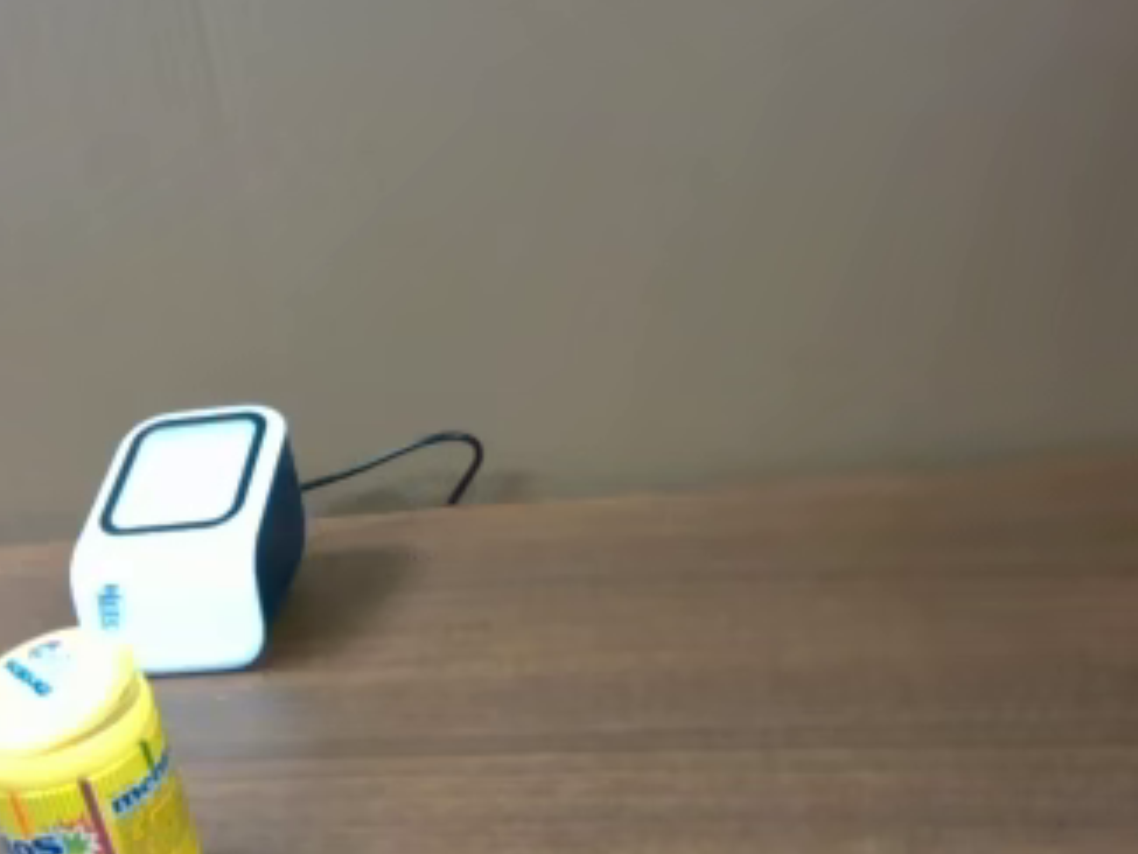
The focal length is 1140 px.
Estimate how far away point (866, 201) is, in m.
0.561
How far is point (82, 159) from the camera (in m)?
0.605
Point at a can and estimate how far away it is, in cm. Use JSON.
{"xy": [64, 747], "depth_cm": 32.6}
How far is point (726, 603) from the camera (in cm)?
50.7
